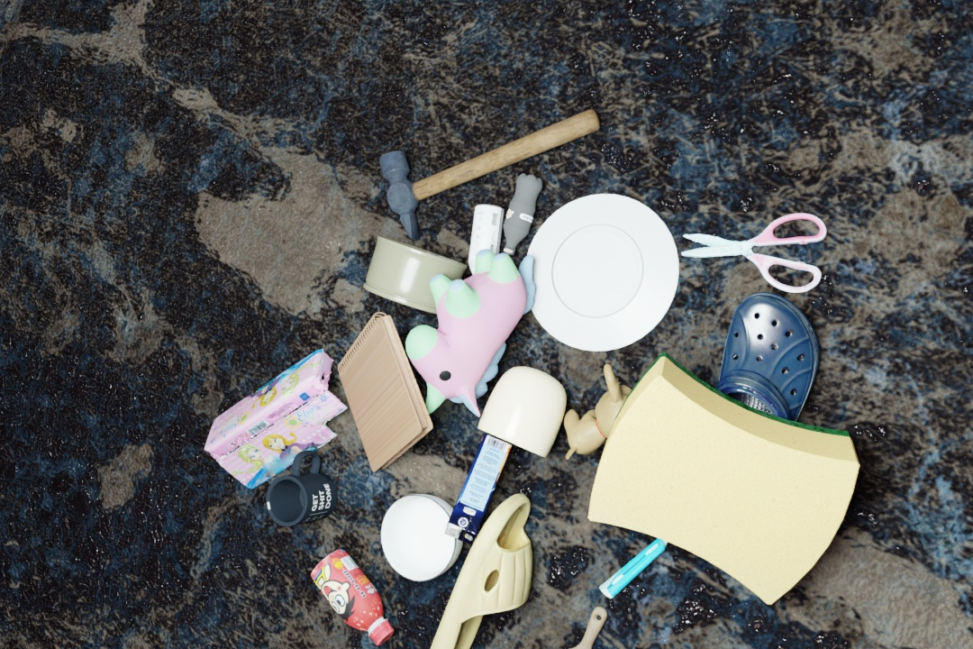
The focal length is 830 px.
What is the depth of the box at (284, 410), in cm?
125.3
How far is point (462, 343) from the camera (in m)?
1.017
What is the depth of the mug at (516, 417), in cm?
107.3
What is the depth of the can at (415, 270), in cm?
112.8
